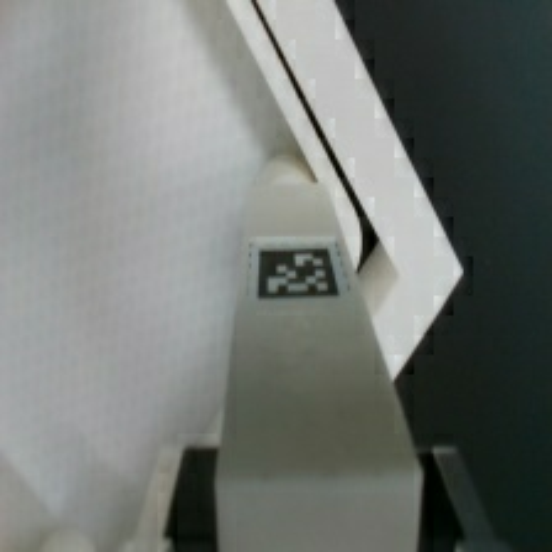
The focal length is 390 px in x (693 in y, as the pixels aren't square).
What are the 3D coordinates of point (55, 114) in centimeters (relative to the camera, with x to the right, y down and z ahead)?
(-9.8, -3.9, 17.1)

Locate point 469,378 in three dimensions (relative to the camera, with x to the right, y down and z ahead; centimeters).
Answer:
(10.1, 3.2, 20.9)

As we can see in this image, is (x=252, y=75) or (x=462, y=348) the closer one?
(x=252, y=75)

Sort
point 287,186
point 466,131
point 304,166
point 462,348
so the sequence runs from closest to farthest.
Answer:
point 287,186, point 304,166, point 466,131, point 462,348

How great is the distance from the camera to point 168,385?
199 millimetres

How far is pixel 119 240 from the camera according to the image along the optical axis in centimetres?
18.3

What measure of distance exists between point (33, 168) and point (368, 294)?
0.506 feet

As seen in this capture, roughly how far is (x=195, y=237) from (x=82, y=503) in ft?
0.344

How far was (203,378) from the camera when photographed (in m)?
0.199

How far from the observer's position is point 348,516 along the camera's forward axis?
6.3cm

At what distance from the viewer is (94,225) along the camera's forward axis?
0.595ft

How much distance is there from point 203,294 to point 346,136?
3.24 inches

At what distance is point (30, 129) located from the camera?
171 mm

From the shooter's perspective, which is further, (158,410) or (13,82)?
(158,410)

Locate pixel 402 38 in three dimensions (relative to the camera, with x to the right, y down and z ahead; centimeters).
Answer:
(5.5, -5.8, 17.4)

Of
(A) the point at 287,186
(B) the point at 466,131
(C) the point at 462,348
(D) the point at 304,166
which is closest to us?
(A) the point at 287,186

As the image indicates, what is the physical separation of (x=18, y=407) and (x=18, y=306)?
0.103ft

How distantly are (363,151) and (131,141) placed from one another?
0.102 meters

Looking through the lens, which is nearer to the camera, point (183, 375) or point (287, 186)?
point (287, 186)

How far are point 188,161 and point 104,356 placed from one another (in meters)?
0.071

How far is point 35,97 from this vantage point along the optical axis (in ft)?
0.554

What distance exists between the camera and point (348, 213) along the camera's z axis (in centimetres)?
16.1

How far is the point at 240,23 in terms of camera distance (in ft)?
0.472
